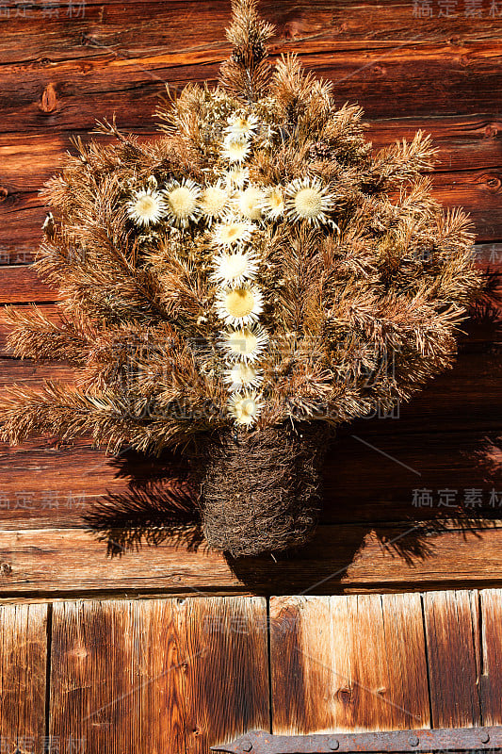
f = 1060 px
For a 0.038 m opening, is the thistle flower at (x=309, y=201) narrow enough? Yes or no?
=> No.
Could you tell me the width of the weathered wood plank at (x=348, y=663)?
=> About 0.21 m across.
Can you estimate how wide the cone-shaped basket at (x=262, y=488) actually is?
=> About 0.18 m, judging by the image.
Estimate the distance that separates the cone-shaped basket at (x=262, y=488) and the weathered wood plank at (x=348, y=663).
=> They're about 0.28 m apart.
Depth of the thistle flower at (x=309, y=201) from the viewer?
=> Estimated at 1.37 m.
